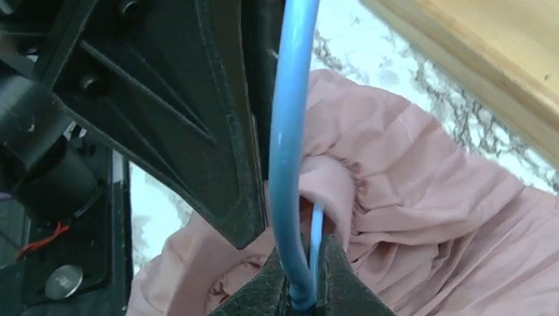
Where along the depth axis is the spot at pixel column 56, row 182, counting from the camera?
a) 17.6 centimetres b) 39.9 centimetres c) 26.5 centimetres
b)
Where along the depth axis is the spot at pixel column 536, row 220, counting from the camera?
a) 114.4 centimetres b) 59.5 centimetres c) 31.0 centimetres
c)
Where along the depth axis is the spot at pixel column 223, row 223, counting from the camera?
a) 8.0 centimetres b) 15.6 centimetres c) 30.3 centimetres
b)
